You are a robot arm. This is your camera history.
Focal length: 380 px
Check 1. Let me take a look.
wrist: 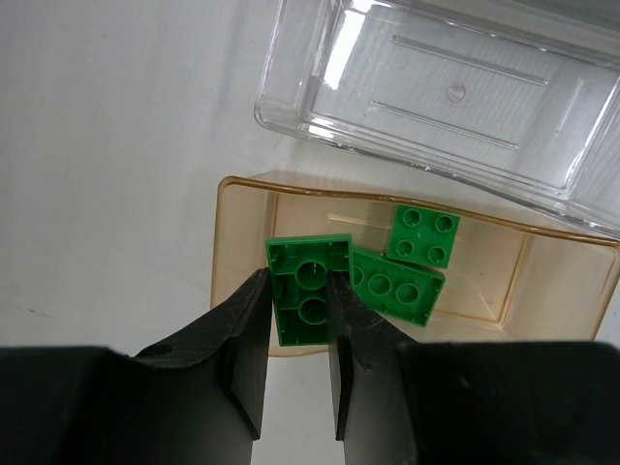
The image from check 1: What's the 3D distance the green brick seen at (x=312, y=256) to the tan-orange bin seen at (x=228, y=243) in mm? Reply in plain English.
Close to 102 mm.
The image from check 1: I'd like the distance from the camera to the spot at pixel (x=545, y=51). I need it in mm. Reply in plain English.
Maybe 180 mm.
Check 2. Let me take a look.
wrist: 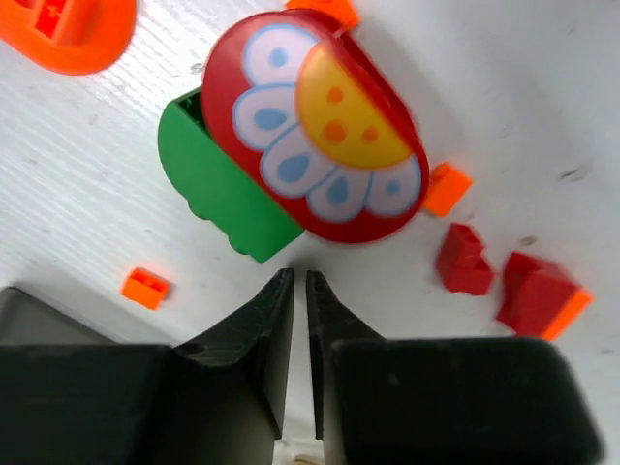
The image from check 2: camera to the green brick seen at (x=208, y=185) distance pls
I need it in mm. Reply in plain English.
101 mm from the camera.
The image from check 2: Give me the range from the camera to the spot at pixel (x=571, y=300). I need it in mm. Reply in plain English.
The spot at pixel (x=571, y=300) sits about 138 mm away.
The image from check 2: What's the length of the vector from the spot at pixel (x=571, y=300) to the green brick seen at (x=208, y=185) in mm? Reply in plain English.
Around 134 mm, point to point.
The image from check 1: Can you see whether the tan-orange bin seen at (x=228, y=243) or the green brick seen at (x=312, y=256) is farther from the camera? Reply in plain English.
The tan-orange bin, by depth.
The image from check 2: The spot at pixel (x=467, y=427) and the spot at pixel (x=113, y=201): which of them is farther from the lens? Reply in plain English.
The spot at pixel (x=113, y=201) sits farther back.
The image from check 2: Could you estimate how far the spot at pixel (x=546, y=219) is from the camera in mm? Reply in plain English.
It's roughly 136 mm from the lens.
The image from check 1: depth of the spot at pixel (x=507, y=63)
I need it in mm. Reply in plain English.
The camera is 184 mm from the spot at pixel (x=507, y=63).
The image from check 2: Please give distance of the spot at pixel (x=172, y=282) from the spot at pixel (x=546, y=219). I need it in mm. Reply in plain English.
About 146 mm.
